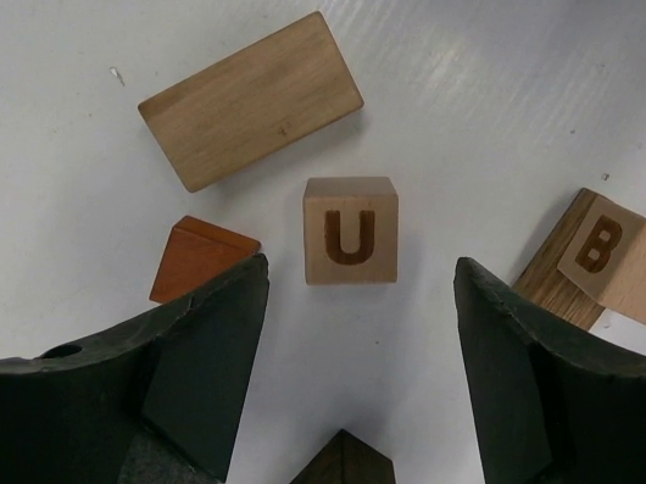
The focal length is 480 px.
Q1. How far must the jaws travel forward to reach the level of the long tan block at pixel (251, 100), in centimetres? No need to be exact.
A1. Roughly 3 cm

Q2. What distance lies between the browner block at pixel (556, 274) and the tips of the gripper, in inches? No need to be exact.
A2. Roughly 3 in

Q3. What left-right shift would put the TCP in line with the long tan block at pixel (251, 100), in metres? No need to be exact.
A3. Left: 0.03 m

